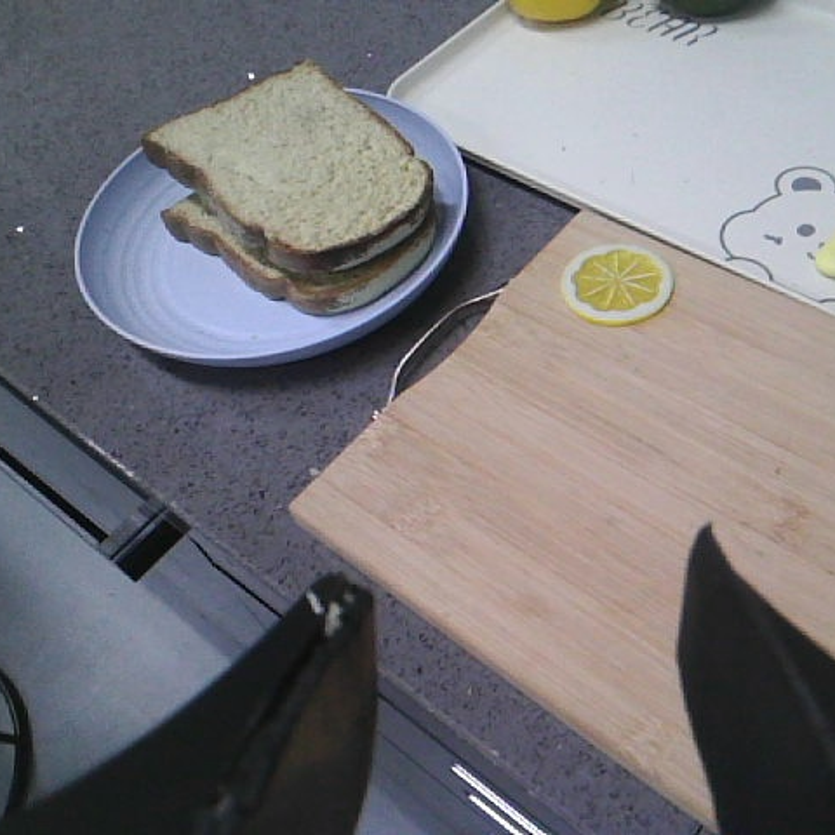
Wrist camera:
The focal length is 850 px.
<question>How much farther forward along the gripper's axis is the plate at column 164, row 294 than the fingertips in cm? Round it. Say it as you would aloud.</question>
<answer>Thirty-nine centimetres.</answer>
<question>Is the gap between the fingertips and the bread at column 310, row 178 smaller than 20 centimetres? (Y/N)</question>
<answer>N.</answer>
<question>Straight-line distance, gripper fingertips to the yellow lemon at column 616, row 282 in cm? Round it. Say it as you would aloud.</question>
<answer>Thirty-five centimetres.</answer>
